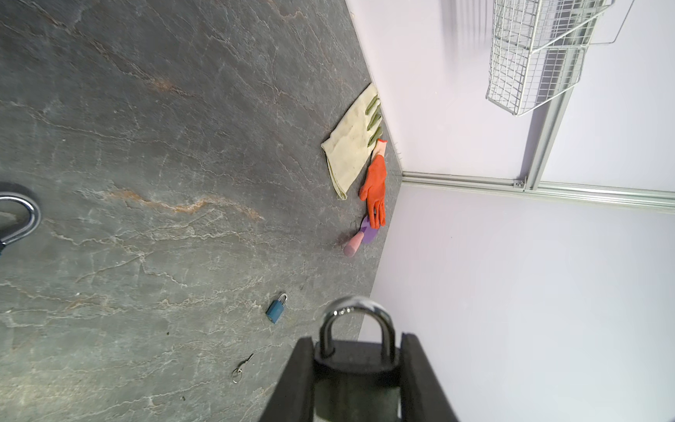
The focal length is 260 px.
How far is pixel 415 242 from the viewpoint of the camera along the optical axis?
33.35 inches

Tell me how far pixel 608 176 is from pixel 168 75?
95.9 cm

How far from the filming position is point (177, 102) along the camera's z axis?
10.38 inches

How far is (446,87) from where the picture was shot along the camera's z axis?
1.981 feet

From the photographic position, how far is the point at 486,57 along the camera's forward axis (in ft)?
1.687

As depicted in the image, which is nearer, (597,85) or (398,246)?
(597,85)

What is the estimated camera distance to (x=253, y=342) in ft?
1.301

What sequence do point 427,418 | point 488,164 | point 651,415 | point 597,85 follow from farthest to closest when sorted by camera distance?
1. point 488,164
2. point 651,415
3. point 597,85
4. point 427,418

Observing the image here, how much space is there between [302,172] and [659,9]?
1.896 ft

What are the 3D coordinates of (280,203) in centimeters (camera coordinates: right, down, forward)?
(-8.4, -1.2, 40.5)

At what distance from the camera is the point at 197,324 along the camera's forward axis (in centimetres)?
31.5

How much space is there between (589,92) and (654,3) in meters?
0.158

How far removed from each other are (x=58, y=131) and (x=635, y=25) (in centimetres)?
72.2

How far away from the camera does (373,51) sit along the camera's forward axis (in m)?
0.587

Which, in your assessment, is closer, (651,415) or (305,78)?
(305,78)

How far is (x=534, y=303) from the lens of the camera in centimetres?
66.2

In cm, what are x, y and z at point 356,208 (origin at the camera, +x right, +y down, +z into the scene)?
(4.9, -0.7, 62.7)

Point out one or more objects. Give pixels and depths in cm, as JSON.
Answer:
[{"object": "black lock", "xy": [357, 372], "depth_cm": 8.6}]
